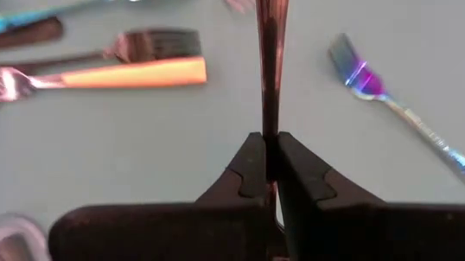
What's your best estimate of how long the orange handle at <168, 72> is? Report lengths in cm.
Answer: roughly 11.2 centimeters
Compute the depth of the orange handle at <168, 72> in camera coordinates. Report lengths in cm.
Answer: roughly 22.5 centimeters
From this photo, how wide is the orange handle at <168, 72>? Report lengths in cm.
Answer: roughly 1.8 centimeters
